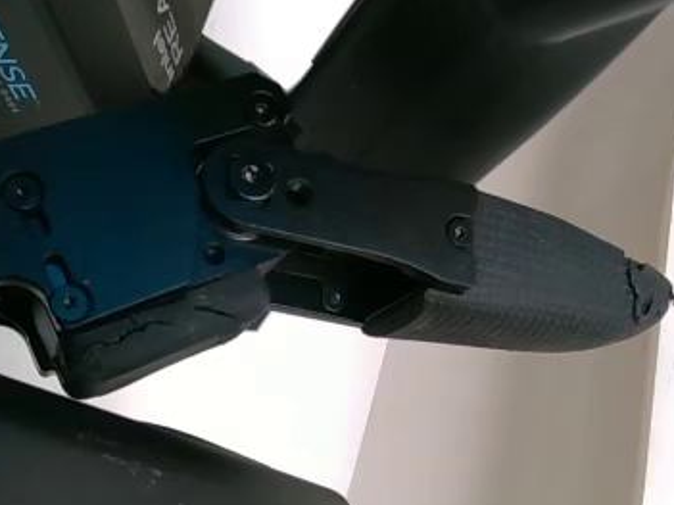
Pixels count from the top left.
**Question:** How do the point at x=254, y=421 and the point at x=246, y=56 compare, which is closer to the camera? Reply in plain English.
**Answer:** Between the point at x=254, y=421 and the point at x=246, y=56, the one that comes first in depth is the point at x=246, y=56.

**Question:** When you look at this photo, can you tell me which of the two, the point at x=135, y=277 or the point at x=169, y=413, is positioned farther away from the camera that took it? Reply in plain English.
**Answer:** Of the two, the point at x=135, y=277 and the point at x=169, y=413, the farther is the point at x=169, y=413.

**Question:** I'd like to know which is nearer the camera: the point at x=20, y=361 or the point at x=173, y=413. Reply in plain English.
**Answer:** In the depth comparison of the point at x=20, y=361 and the point at x=173, y=413, the closer one is the point at x=20, y=361.

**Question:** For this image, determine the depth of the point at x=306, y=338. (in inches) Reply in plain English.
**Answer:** Along the camera's viewing axis, the point at x=306, y=338 is 23.7 in out.

